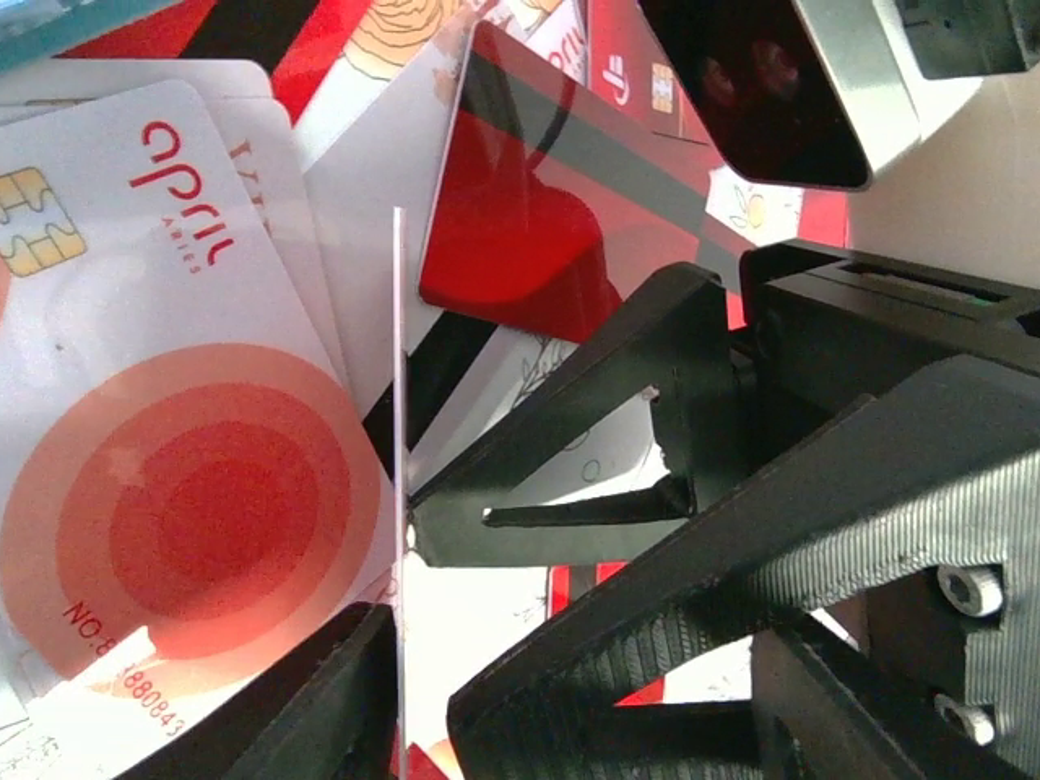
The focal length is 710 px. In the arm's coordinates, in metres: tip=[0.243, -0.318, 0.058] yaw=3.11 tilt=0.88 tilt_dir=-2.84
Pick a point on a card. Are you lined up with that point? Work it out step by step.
Card: pixel (124, 455)
Going straight down, the gripper lands at: (578, 642)
Offset right in the image ≈ -0.037 m
Offset up in the image ≈ 0.026 m
Image right, in the arm's axes = (cos(yaw), sin(yaw)) = (cos(3.11), sin(3.11)) = (-1.000, 0.032)
Image up, in the arm's axes = (-sin(yaw), cos(yaw)) = (-0.032, -1.000)
Move = offset right × image right + offset up × image up = -0.037 × (-1.000, 0.032) + 0.026 × (-0.032, -1.000) = (0.036, -0.027) m
Goal = tip + move = (0.243, -0.318) + (0.036, -0.027) = (0.279, -0.345) m
Distance to move = √(0.036² + (-0.027)²) = 0.045 m
Lined up (within 0.02 m)? 0.045 ≥ 0.02, so no
